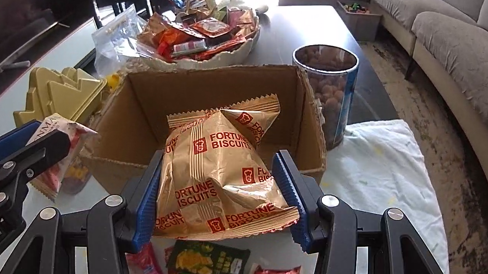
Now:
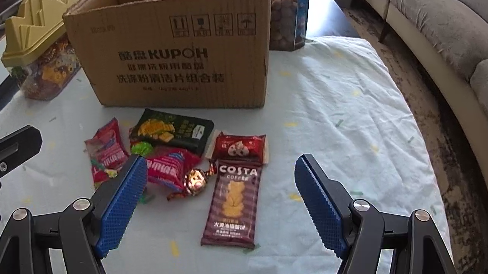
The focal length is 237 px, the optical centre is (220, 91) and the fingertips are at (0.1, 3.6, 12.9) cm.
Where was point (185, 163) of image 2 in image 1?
out of view
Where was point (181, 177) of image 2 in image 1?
out of view
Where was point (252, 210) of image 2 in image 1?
out of view
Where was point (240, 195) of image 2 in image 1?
out of view
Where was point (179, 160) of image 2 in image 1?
out of view
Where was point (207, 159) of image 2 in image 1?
out of view
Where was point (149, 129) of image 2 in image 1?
[187, 262]
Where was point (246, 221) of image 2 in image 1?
out of view
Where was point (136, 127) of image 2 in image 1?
[172, 256]
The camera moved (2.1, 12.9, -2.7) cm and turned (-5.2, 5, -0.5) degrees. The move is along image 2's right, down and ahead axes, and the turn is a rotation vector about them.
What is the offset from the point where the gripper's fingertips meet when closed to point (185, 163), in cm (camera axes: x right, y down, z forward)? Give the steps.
Same point in image 1: out of view, so can't triangulate
Depth by eye ≈ 22.0 cm
Right of the camera ≈ -3.4 cm
Down from the camera ≈ 7.0 cm
Offset = (right, down, depth) − fingertips = (-3.4, 7.0, 22.0) − (0.1, 3.6, 12.9) = (-3.5, 3.4, 9.1) cm
Between the fingers? no
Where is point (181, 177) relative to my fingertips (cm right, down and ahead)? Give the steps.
Same point in image 1: out of view, so can't triangulate
Depth by eye ≈ 20.0 cm
Right of the camera ≈ -3.6 cm
Down from the camera ≈ 7.7 cm
Offset = (right, down, depth) − fingertips = (-3.6, 7.7, 20.0) − (0.1, 3.6, 12.9) = (-3.7, 4.1, 7.1) cm
Between the fingers? no
